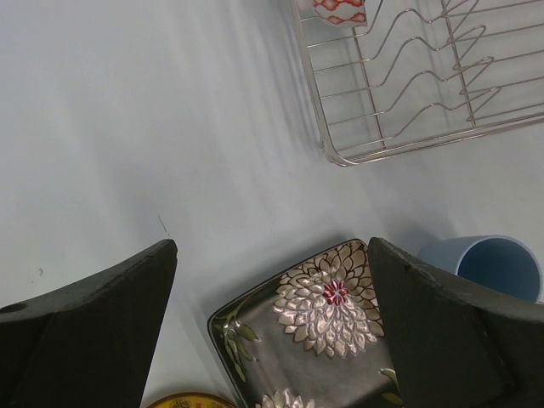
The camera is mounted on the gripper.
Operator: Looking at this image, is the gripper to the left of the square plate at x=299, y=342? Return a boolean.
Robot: True
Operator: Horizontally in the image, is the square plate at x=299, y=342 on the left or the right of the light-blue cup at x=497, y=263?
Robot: left
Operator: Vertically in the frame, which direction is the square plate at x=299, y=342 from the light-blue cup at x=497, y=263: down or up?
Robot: down
